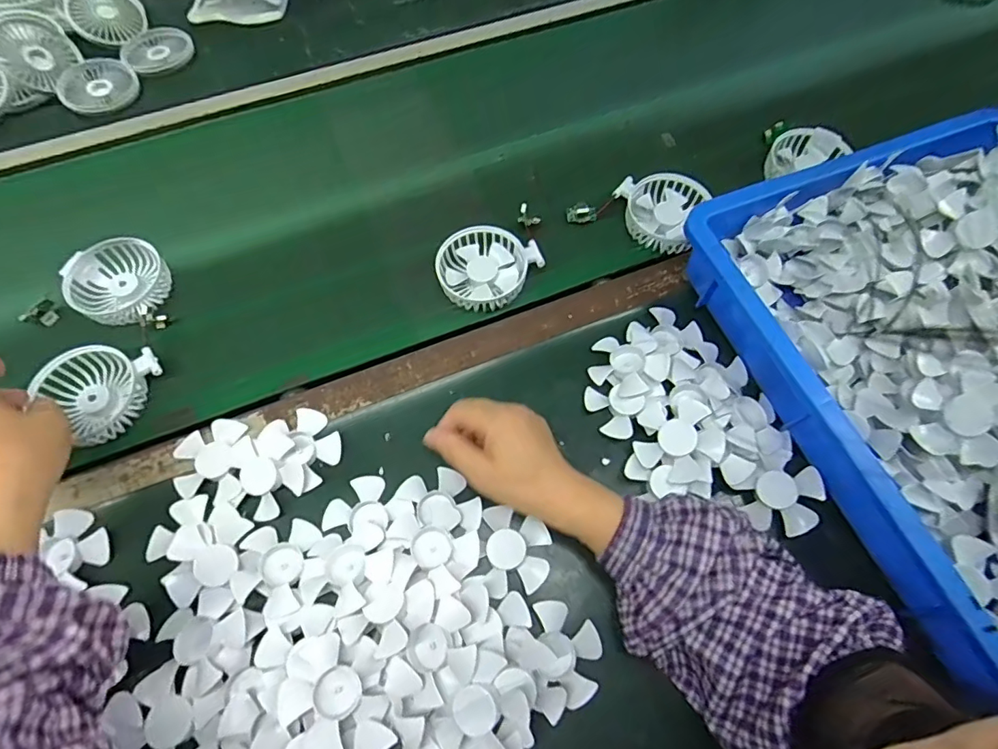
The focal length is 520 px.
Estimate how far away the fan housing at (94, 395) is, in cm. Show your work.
Edges: (27, 392), (149, 392)
Actual span ≈ 11.4 cm
Span in the image = 149 - 27 = 122 px
Depth = focal length · actual span / span in the image = 520 · 11.4 / 122 = 48.6 cm
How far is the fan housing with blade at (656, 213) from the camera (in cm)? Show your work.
Edges: (613, 197), (712, 197)
Actual span ≈ 10.8 cm
Span in the image = 712 - 613 = 99 px
Depth = focal length · actual span / span in the image = 520 · 10.8 / 99 = 56.7 cm
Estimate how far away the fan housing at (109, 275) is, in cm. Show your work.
Edges: (61, 281), (173, 281)
Actual span ≈ 11.5 cm
Span in the image = 173 - 61 = 112 px
Depth = focal length · actual span / span in the image = 520 · 11.5 / 112 = 53.4 cm
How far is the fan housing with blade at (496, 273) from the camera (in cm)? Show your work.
Edges: (434, 265), (545, 265)
Actual span ≈ 11.4 cm
Span in the image = 545 - 434 = 111 px
Depth = focal length · actual span / span in the image = 520 · 11.4 / 111 = 53.4 cm
